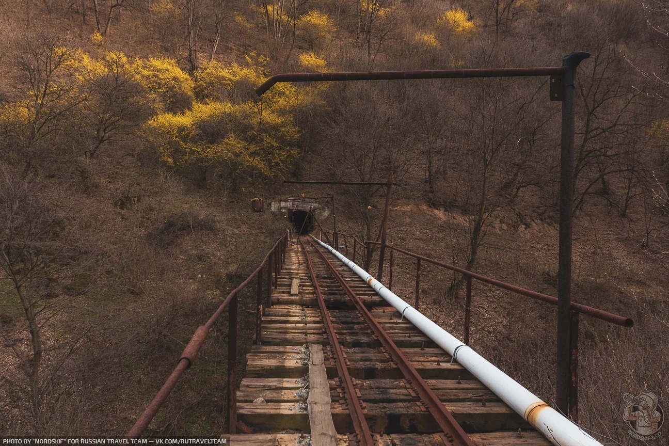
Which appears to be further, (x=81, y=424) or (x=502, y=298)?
(x=502, y=298)

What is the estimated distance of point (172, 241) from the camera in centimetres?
2141

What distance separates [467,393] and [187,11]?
5043 centimetres

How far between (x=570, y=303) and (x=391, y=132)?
77.1ft

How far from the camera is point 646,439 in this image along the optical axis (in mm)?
4219

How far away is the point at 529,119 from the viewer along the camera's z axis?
72.2 feet

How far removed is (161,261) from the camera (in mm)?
19375

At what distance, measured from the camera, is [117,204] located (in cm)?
2184

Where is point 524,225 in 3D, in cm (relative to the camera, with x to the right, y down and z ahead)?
(1456, 22, 2477)

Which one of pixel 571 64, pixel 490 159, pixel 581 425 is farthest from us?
pixel 490 159

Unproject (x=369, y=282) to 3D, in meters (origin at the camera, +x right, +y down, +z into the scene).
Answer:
(1.03, 1.74, 9.42)

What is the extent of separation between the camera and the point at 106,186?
22.4m

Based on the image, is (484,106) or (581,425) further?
(484,106)

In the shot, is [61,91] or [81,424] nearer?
[81,424]

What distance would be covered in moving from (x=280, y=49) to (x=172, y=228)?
3264 cm

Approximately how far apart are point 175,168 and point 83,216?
10.1m

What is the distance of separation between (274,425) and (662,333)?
12.3m

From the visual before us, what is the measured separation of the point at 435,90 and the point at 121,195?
2769 cm

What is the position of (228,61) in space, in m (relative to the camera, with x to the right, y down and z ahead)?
(-13.61, -20.76, 41.50)

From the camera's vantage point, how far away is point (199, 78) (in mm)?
34406

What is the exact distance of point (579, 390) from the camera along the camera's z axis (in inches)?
324

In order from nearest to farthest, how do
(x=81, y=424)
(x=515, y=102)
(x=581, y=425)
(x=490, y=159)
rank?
(x=581, y=425) < (x=81, y=424) < (x=490, y=159) < (x=515, y=102)

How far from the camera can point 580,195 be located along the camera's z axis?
24.7 m
